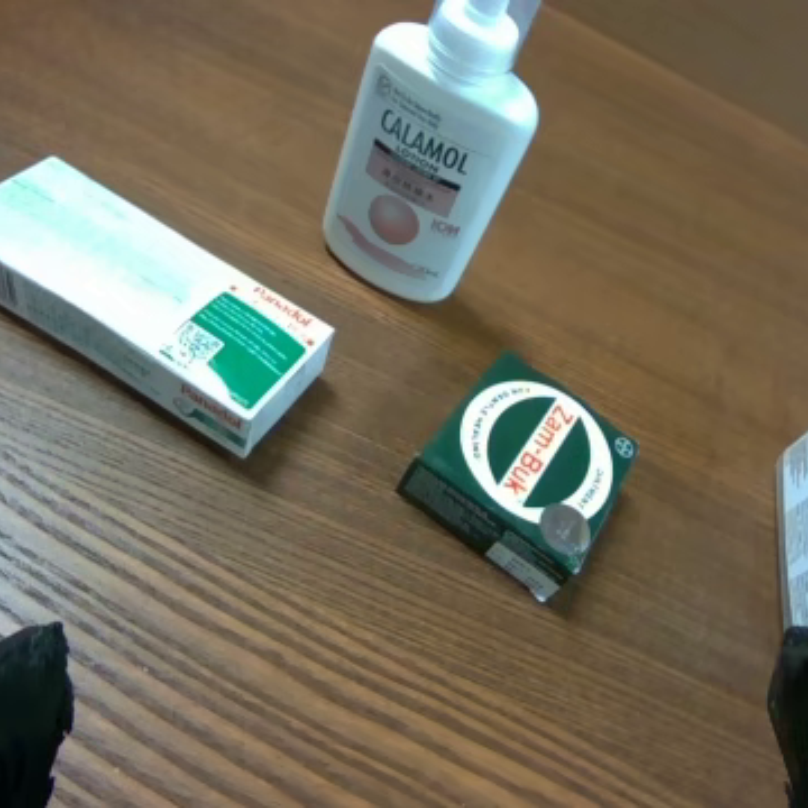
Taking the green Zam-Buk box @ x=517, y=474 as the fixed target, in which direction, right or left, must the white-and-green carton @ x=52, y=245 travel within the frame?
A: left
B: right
B
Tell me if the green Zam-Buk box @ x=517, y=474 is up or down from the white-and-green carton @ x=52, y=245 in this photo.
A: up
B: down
B
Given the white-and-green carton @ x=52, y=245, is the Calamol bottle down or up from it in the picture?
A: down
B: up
B
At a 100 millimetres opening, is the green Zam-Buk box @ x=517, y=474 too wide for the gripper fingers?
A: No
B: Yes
A
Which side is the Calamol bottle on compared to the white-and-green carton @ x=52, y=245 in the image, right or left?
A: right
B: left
A
